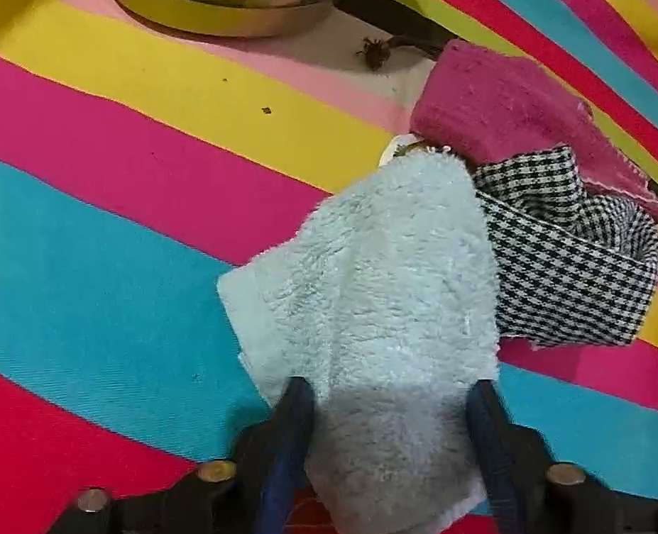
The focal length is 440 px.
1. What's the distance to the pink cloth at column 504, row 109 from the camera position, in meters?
0.193 m.
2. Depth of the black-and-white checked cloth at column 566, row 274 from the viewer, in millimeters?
The depth is 121 mm.
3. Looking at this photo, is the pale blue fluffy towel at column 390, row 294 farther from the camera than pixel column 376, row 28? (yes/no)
no
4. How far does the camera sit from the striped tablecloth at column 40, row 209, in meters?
Looks like 0.124 m.
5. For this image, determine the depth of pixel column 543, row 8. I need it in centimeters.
33.1 cm, roughly.
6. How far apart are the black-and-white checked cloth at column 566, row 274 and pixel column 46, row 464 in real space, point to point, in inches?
~6.6 in
